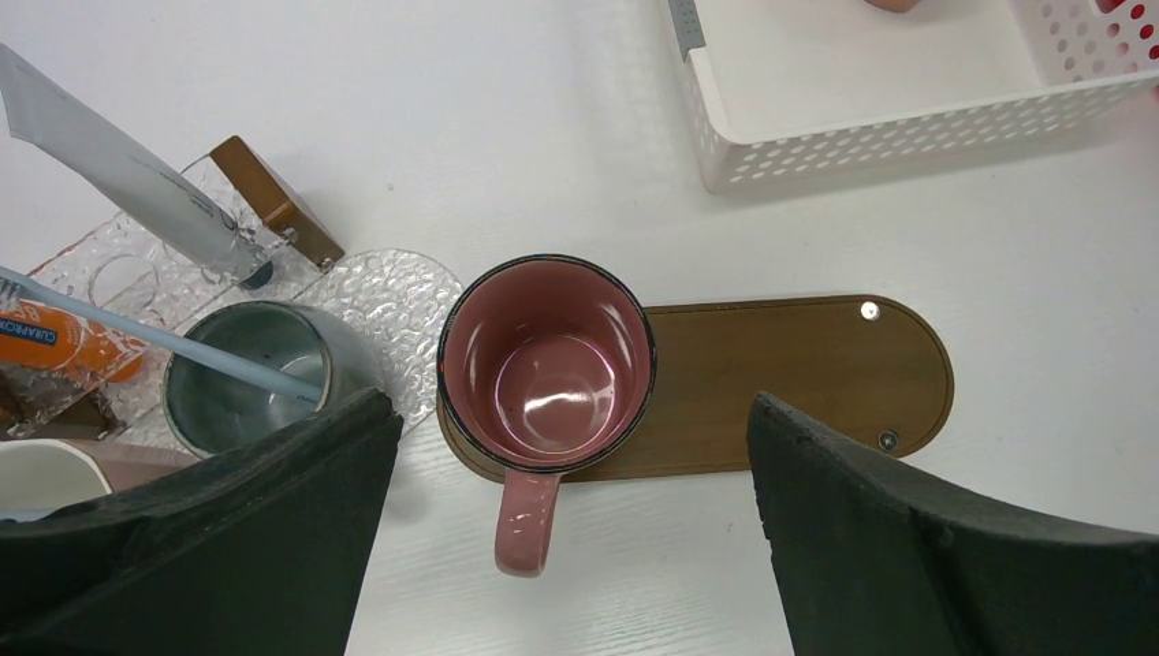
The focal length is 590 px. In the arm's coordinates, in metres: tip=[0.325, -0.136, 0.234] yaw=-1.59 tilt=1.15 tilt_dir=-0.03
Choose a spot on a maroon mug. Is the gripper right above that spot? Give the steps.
Maroon mug: pixel (547, 362)
Where the gripper would land: (575, 450)
Offset right in the picture ≈ -0.017 m
Offset up in the picture ≈ 0.051 m
Picture right, in the arm's axes = (cos(yaw), sin(yaw)) = (cos(-1.59), sin(-1.59)) = (-0.019, -1.000)
Picture up, in the arm's axes = (-sin(yaw), cos(yaw)) = (1.000, -0.019)
Move = offset right × picture right + offset up × picture up = -0.017 × (-0.019, -1.000) + 0.051 × (1.000, -0.019) = (0.051, 0.016) m
New position = tip + move = (0.325, -0.136) + (0.051, 0.016) = (0.376, -0.120) m
Distance to move = √(0.051² + 0.016²) = 0.053 m
Lined up (within 0.02 m)? 0.053 ≥ 0.02, so no
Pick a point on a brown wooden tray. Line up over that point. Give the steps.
Brown wooden tray: pixel (793, 376)
Where the gripper would land: (575, 450)
Offset right in the picture ≈ 0.129 m
Offset up in the picture ≈ 0.044 m
Picture right, in the arm's axes = (cos(yaw), sin(yaw)) = (cos(-1.59), sin(-1.59)) = (-0.019, -1.000)
Picture up, in the arm's axes = (-sin(yaw), cos(yaw)) = (1.000, -0.019)
Move = offset right × picture right + offset up × picture up = 0.129 × (-0.019, -1.000) + 0.044 × (1.000, -0.019) = (0.042, -0.130) m
New position = tip + move = (0.325, -0.136) + (0.042, -0.130) = (0.367, -0.266) m
Distance to move = √(0.042² + (-0.130)²) = 0.137 m
Lined up already (within 0.02 m)? 0.137 ≥ 0.02, so no
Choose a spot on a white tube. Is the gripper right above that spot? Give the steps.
White tube: pixel (123, 171)
Where the gripper would land: (575, 450)
Offset right in the picture ≈ -0.192 m
Offset up in the picture ≈ 0.106 m
Picture right, in the arm's axes = (cos(yaw), sin(yaw)) = (cos(-1.59), sin(-1.59)) = (-0.019, -1.000)
Picture up, in the arm's axes = (-sin(yaw), cos(yaw)) = (1.000, -0.019)
Move = offset right × picture right + offset up × picture up = -0.192 × (-0.019, -1.000) + 0.106 × (1.000, -0.019) = (0.110, 0.190) m
New position = tip + move = (0.325, -0.136) + (0.110, 0.190) = (0.435, 0.054) m
Distance to move = √(0.110² + 0.190²) = 0.220 m
Lined up (within 0.02 m)? 0.220 ≥ 0.02, so no
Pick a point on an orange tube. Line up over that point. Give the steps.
Orange tube: pixel (55, 342)
Where the gripper would land: (575, 450)
Offset right in the picture ≈ -0.264 m
Offset up in the picture ≈ 0.047 m
Picture right, in the arm's axes = (cos(yaw), sin(yaw)) = (cos(-1.59), sin(-1.59)) = (-0.019, -1.000)
Picture up, in the arm's axes = (-sin(yaw), cos(yaw)) = (1.000, -0.019)
Move = offset right × picture right + offset up × picture up = -0.264 × (-0.019, -1.000) + 0.047 × (1.000, -0.019) = (0.052, 0.263) m
New position = tip + move = (0.325, -0.136) + (0.052, 0.263) = (0.377, 0.127) m
Distance to move = √(0.052² + 0.263²) = 0.268 m
Lined up already (within 0.02 m)? 0.268 ≥ 0.02, so no
